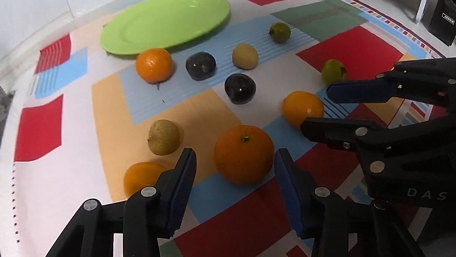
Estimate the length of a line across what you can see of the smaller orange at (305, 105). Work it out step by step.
True span ≈ 3.3 cm
Edge pixels: (283, 117), (319, 98)
Apparent span = √((319 − 283)² + (117 − 98)²) = 41 px
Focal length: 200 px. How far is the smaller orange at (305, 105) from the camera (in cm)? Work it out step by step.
Depth = focal length × true span ÷ apparent span = 200 × 3.3 ÷ 41 = 16.1 cm
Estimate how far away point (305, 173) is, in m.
0.090
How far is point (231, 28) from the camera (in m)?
0.288
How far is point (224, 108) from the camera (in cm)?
18.6
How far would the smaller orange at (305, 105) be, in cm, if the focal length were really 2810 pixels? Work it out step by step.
Depth = focal length × true span ÷ apparent span = 2810 × 3.3 ÷ 41 = 226.2 cm
